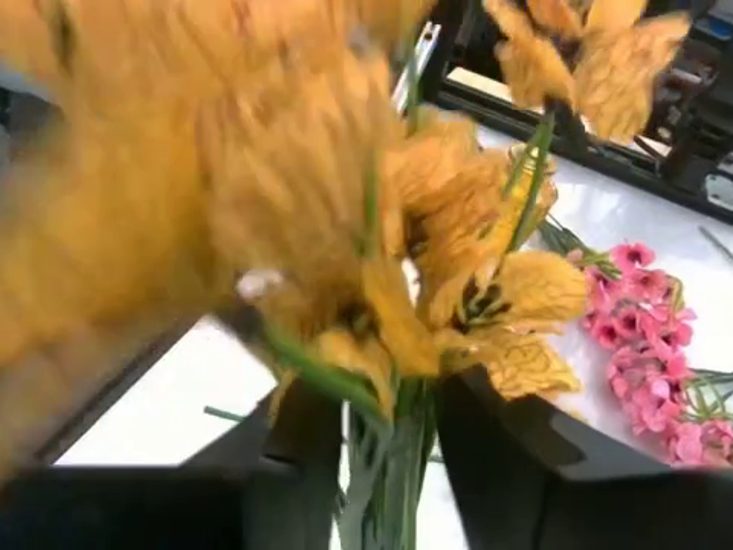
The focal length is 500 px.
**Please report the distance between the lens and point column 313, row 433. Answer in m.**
0.065 m

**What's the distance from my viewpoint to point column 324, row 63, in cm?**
8.2 cm

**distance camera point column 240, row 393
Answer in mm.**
324 mm

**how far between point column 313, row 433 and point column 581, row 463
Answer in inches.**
1.3 in

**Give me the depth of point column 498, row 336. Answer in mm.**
97 mm

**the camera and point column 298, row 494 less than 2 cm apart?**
no

